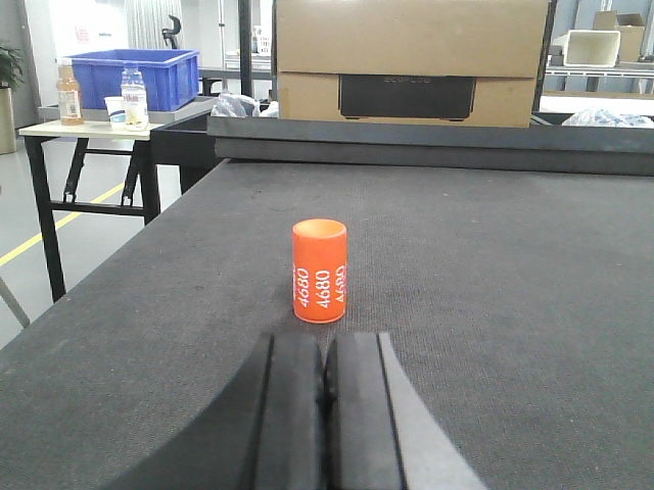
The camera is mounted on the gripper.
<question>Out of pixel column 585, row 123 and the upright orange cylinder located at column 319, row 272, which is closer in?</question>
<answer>upright orange cylinder located at column 319, row 272</answer>
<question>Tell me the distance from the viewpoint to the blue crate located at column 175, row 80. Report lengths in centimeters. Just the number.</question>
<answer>160.5</answer>
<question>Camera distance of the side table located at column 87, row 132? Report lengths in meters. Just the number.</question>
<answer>1.407</answer>
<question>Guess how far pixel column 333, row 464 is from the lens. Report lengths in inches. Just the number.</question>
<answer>2.9</answer>
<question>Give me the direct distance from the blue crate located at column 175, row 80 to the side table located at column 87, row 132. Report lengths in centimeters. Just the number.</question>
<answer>33.9</answer>
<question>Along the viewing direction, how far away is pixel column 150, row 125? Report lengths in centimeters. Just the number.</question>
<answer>148.6</answer>
